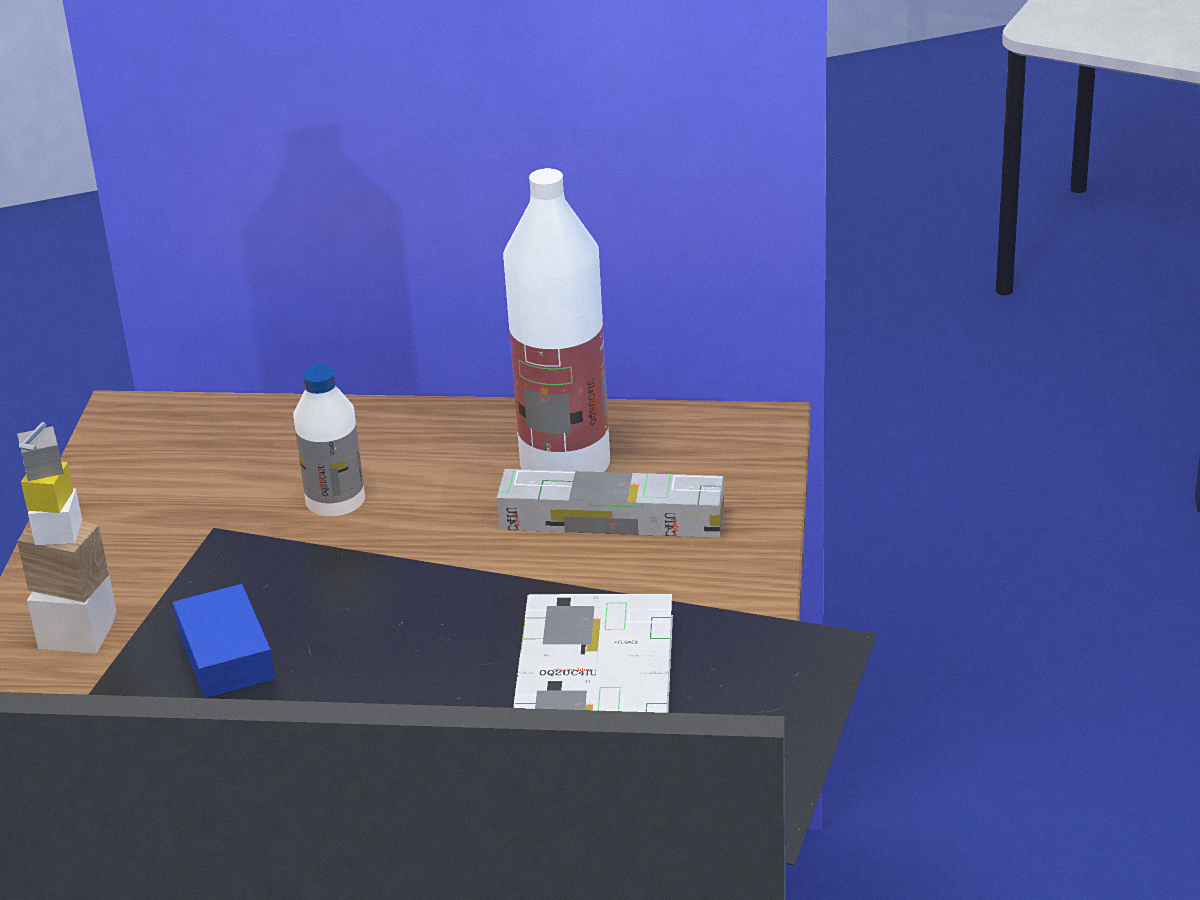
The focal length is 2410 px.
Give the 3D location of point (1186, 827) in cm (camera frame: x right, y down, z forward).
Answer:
(70.7, 45.5, 290.9)

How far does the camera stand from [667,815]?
153.6 centimetres

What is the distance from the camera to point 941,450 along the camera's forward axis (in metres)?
3.592

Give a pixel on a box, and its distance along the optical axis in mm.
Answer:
(611,503), 2224 mm

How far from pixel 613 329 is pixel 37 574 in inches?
28.34

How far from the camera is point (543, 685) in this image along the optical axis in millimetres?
2028

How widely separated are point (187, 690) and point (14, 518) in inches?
61.63

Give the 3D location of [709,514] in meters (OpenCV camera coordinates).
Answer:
(0.101, 0.059, 2.217)

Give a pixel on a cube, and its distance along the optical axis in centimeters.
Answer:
(57,524), 207.0 centimeters

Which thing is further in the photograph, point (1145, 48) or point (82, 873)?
point (1145, 48)

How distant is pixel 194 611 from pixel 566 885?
0.650m

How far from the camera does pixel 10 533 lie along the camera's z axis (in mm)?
3530

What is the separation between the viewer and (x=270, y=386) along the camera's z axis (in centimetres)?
264.8

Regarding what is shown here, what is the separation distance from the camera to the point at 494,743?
1516mm

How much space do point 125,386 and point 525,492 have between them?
1.755 meters

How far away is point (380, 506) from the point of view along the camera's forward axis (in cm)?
229.9

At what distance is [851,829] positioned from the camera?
9.625 ft

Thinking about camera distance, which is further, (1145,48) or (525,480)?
(1145,48)

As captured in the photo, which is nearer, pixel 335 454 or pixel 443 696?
pixel 443 696
